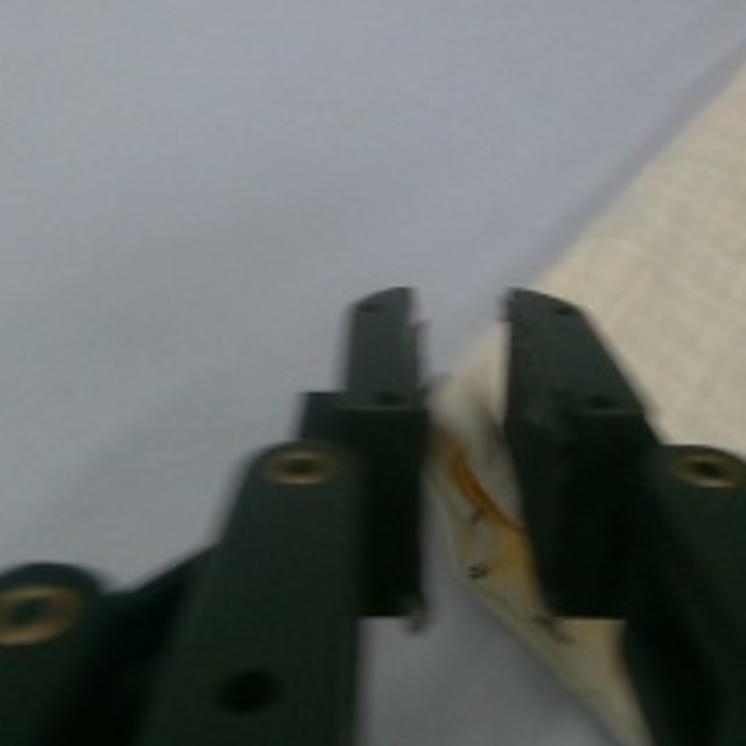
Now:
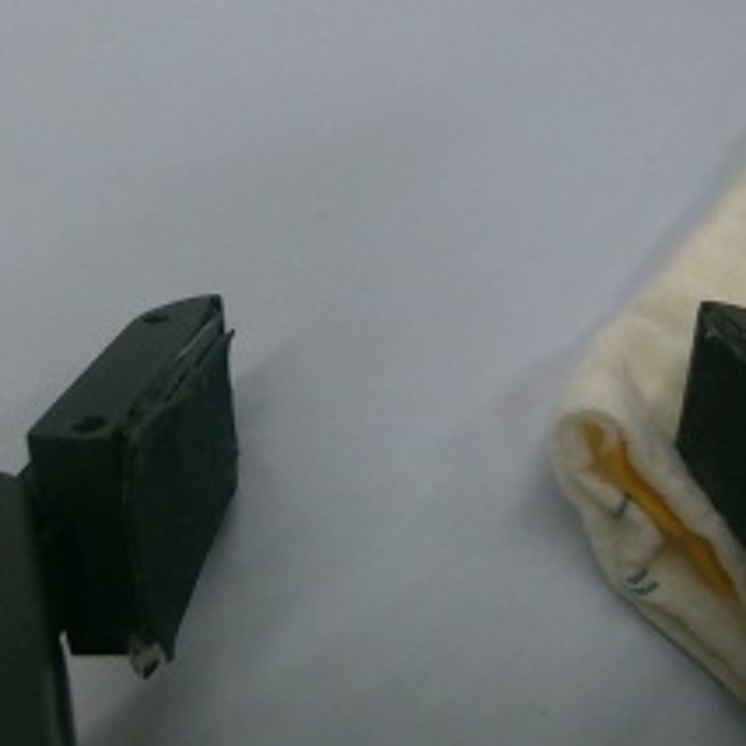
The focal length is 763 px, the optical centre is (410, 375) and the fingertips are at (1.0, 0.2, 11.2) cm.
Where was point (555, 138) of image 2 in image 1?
[424, 218]
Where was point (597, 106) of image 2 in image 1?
[460, 192]
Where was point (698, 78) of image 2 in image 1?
[544, 170]
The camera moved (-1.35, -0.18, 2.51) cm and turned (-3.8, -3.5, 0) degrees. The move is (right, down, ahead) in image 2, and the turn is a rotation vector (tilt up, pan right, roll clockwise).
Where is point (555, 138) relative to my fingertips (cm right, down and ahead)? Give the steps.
Same point in image 1: (424, 218)
Lens distortion: small
With the camera's turn undone = (424, 218) rotated by (3.8, 3.5, 0) degrees = (471, 164)
Parallax in x = 471 − 555 = -84 px
Pixels from centre = 471 − 410 = 61 px
Depth = (focal length × move right − pixels from centre × move ahead) ÷ parallax = (763 × (-1.35) − 61 × 2.51) ÷ (-84) = (-1030.05 − 153.11) ÷ (-84) = -1183.16 ÷ (-84) = 14.1 cm
Right of the camera = (x − centre x) × depth ÷ focal length = (555 − 410) × 14.1 ÷ 763 = 2.7 cm
Down from the camera = (y − centre y) × depth ÷ focal length = (138 − 375) × 14.1 ÷ 763 = -4.4 cm
Offset = (right, down, depth) − fingertips = (2.7, -4.4, 14.1) − (1.0, 0.2, 11.2) = (1.7, -4.6, 2.9) cm
Would closing now pinch that exact spot? no
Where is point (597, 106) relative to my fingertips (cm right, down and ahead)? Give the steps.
Same point in image 1: (460, 192)
Lens distortion: small
With the camera's turn undone = (460, 192) rotated by (3.8, 3.5, 0) degrees = (508, 136)
Parallax in x = 508 − 597 = -89 px
Pixels from centre = 508 − 410 = 98 px
Depth = (focal length × move right − pixels from centre × move ahead) ÷ parallax = (763 × (-1.35) − 98 × 2.51) ÷ (-89) = (-1030.05 − 245.98) ÷ (-89) = -1276.03 ÷ (-89) = 14.3 cm
Right of the camera = (x − centre x) × depth ÷ focal length = (597 − 410) × 14.3 ÷ 763 = 3.5 cm
Down from the camera = (y − centre y) × depth ÷ focal length = (106 − 375) × 14.3 ÷ 763 = -5.0 cm
Offset = (right, down, depth) − fingertips = (3.5, -5.0, 14.3) − (1.0, 0.2, 11.2) = (2.5, -5.2, 3.1) cm
Would closing now pinch that exact spot? no
